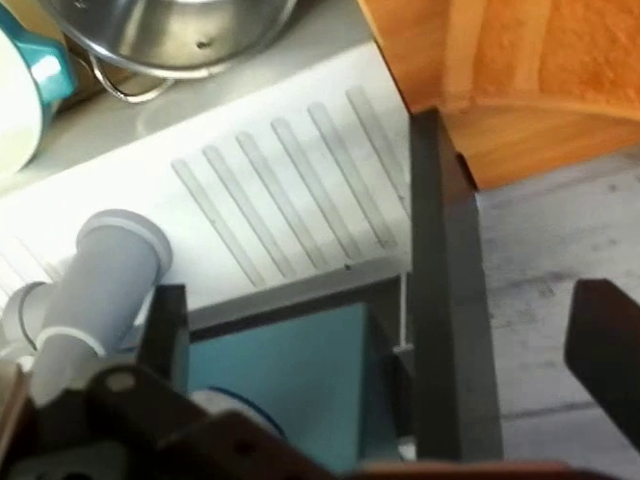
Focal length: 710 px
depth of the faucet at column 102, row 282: 0.326 m.
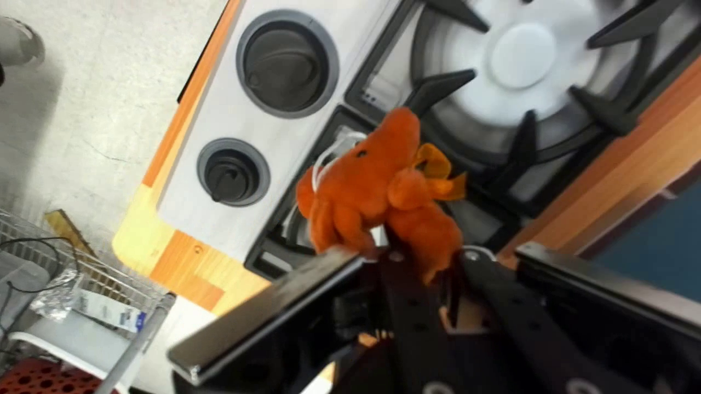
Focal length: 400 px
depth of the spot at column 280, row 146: 0.252 m.
